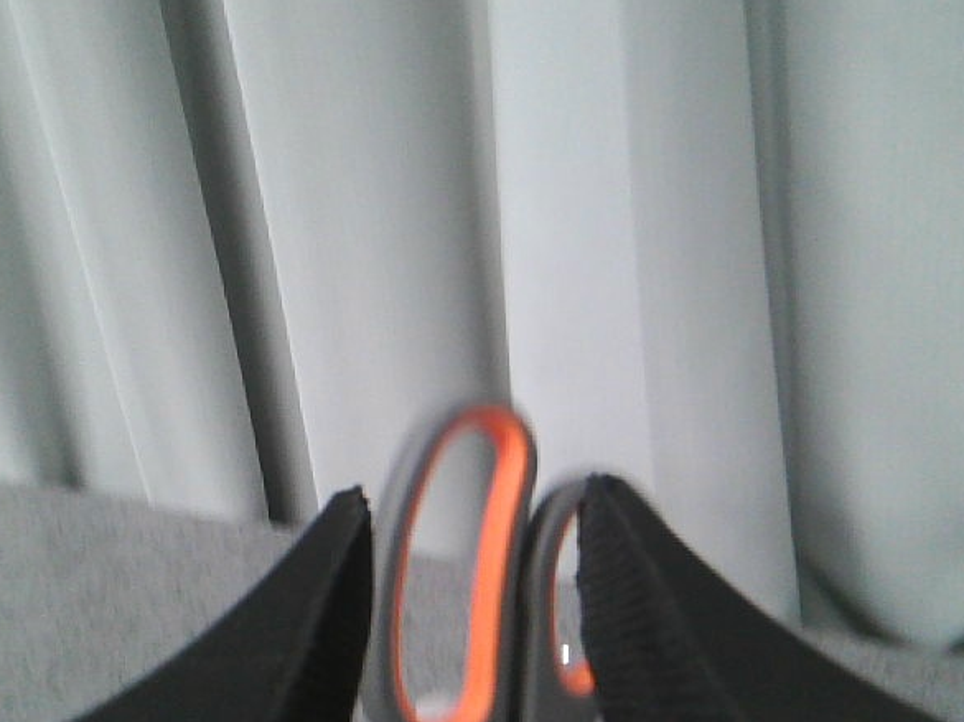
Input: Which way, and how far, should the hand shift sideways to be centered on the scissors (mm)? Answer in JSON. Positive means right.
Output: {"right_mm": 8}
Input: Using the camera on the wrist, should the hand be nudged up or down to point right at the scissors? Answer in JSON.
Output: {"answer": "down"}
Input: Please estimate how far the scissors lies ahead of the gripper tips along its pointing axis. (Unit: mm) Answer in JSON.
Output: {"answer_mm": 36}
